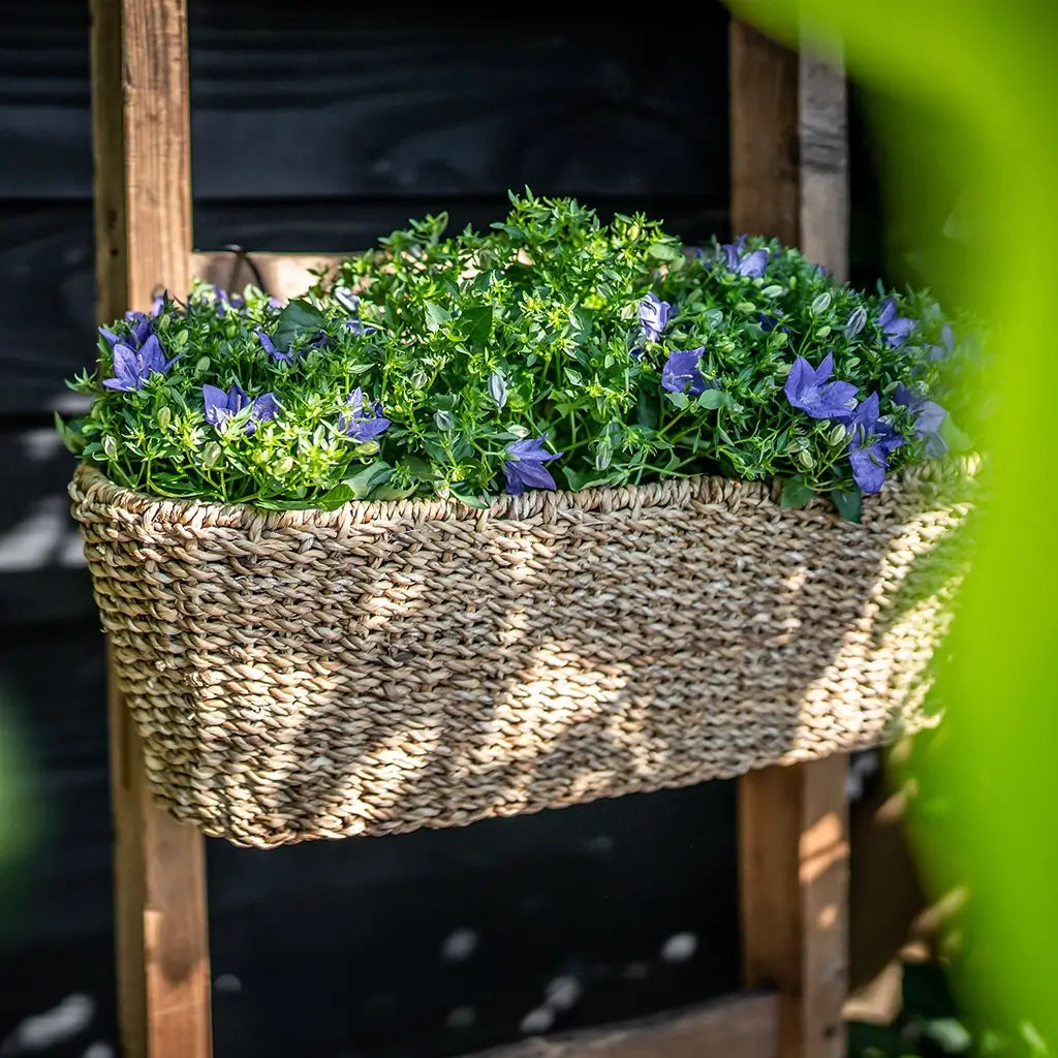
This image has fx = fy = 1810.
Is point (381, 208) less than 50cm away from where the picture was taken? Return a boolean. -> False
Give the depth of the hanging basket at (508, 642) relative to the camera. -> Roughly 97.5cm
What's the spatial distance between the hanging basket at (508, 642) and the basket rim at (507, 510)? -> Roughly 7.2cm
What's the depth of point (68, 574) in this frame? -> Roughly 124.2cm
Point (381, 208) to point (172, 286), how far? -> Roughly 24.1cm
